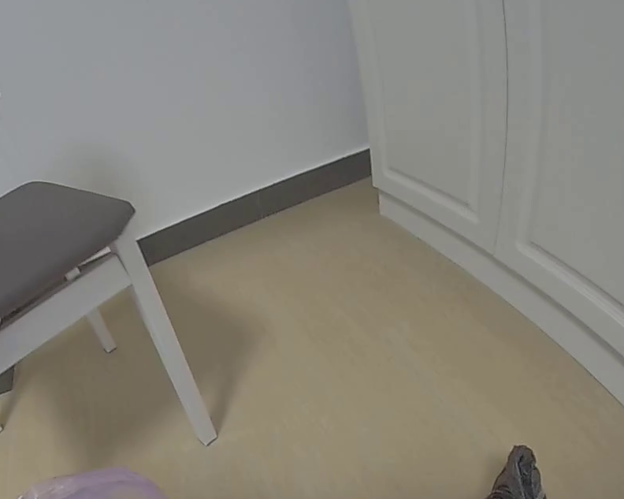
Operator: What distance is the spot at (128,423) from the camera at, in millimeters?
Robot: About 659 millimeters.
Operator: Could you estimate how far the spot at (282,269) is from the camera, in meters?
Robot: About 1.026 meters.
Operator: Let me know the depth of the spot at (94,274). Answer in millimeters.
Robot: About 397 millimeters.
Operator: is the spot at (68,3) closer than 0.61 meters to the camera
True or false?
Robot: False.
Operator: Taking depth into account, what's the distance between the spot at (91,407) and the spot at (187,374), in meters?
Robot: About 0.332 meters.
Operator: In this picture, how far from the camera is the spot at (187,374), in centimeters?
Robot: About 53.8 centimeters.
